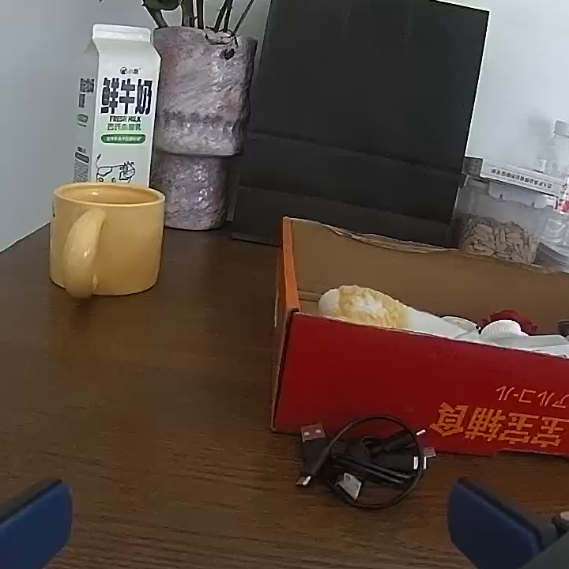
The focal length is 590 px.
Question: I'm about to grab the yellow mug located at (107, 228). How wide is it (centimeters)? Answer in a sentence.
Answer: The yellow mug located at (107, 228) is approximately 9.2 cm in width.

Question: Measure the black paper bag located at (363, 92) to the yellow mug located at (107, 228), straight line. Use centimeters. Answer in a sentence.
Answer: Between the black paper bag located at (363, 92) and the yellow mug located at (107, 228), the distance is 35.6 cm.

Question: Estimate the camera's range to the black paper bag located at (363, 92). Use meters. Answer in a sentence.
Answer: From the lens, the black paper bag located at (363, 92) is about 0.626 m away.

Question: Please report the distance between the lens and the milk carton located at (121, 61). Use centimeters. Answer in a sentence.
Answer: The camera sees the milk carton located at (121, 61) at a depth of 56.8 cm.

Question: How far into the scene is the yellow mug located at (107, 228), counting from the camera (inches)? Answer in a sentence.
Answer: From where the picture was taken, the yellow mug located at (107, 228) is about 17.4 in away.

